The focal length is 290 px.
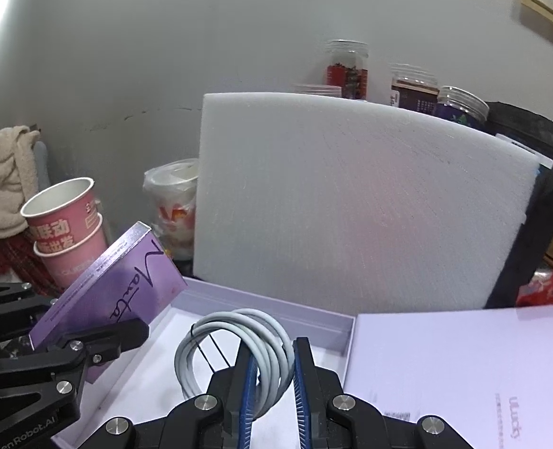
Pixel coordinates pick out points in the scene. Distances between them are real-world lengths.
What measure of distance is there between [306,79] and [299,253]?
29.8 cm

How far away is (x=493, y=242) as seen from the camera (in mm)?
190

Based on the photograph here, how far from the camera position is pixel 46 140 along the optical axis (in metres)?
0.85

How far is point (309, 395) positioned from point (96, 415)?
26.2 centimetres

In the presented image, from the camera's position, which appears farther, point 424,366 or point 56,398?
point 424,366

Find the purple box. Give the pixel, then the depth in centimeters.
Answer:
(124, 281), 13.2 centimeters

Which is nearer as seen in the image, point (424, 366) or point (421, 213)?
point (424, 366)

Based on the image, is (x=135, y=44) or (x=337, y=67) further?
(x=135, y=44)

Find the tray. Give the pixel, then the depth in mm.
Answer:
(328, 319), 266 mm

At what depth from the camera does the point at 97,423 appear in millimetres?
193

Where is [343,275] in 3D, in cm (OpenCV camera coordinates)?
(6.4, 4.7, 27.1)

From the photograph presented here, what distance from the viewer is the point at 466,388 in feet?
0.49

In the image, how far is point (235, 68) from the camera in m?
0.47

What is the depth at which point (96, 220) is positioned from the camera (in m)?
0.26

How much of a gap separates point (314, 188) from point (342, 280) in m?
0.09

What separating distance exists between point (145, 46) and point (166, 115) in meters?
0.18

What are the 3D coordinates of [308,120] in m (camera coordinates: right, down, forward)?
(0.028, -0.093, 0.247)

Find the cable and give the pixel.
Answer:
(224, 323)

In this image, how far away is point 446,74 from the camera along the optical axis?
329mm

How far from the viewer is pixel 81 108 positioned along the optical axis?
690 millimetres
